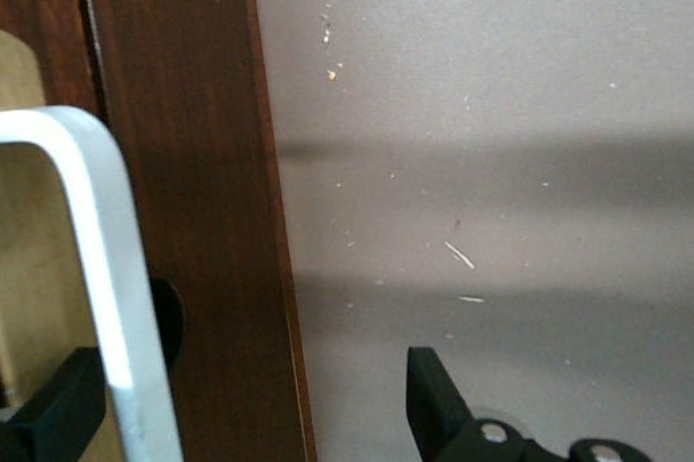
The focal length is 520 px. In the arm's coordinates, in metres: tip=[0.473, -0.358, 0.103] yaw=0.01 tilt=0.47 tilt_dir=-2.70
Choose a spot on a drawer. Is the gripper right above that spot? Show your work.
Drawer: pixel (165, 181)
Spot straight below the gripper: (356, 242)
Error right in the image ≈ -0.046 m
Error up in the image ≈ 0.050 m
Image right, in the arm's axes = (cos(yaw), sin(yaw)) = (cos(0.01), sin(0.01)) = (1.000, 0.010)
Image up, in the arm's axes = (-sin(yaw), cos(yaw)) = (-0.010, 1.000)
Move = error right × image right + error up × image up = -0.046 × (1.000, 0.010) + 0.050 × (-0.010, 1.000) = (-0.046, 0.050) m
New position = tip + move = (0.473, -0.358) + (-0.046, 0.050) = (0.427, -0.308) m
Length of the move = √((-0.046)² + 0.050²) = 0.068 m
Lined up (within 0.02 m)? 0.068 ≥ 0.02, so no
